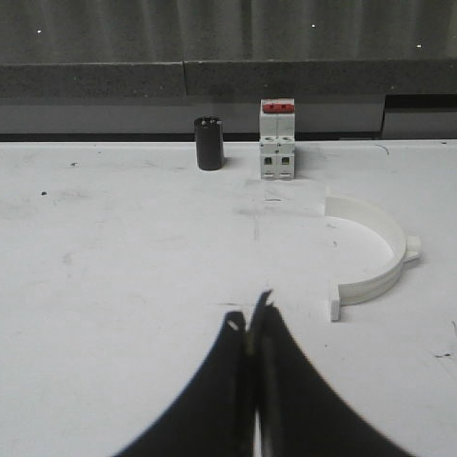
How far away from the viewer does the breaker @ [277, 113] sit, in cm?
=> 46.5 centimeters
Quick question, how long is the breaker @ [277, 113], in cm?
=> 7.9 centimeters
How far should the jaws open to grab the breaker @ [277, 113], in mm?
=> 34 millimeters
